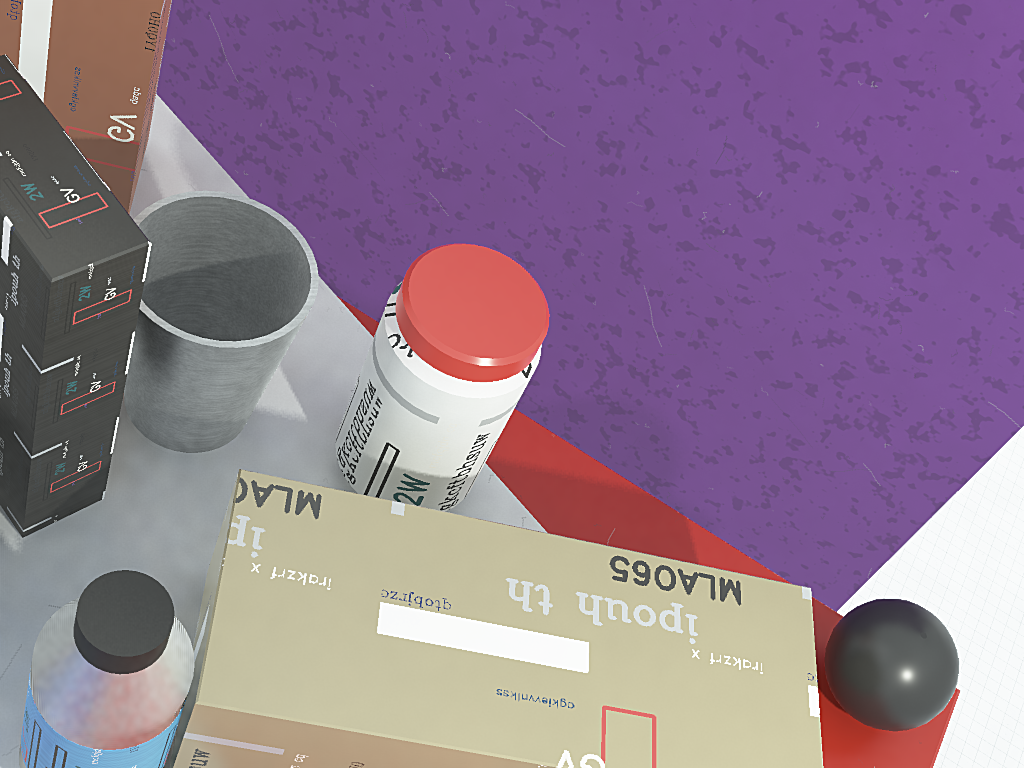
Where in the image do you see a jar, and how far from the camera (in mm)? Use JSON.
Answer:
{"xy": [442, 376], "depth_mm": 606}

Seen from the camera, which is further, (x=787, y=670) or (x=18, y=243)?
(x=787, y=670)

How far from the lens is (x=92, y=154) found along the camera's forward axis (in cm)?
68.9

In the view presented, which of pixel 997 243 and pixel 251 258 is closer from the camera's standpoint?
pixel 251 258

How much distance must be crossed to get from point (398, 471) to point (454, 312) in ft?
0.28

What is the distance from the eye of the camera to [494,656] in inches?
22.32

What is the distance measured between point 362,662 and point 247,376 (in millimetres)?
133

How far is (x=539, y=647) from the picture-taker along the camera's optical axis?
57.5 centimetres

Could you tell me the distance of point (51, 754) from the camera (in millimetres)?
532

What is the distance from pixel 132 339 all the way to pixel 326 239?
0.58 meters

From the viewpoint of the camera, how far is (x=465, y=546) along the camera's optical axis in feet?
1.94

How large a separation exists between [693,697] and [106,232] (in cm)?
26.7

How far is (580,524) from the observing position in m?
0.71

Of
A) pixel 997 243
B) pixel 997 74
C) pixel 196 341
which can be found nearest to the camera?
pixel 196 341

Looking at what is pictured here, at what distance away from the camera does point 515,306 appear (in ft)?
2.02

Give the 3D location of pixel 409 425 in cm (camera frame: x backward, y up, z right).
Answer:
(-62.9, -1.6, -4.1)

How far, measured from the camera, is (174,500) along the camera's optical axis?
658 millimetres

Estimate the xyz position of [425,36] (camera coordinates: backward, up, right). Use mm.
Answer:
(-971, 213, -53)

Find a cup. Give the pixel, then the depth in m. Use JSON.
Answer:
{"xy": [218, 295], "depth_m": 0.674}
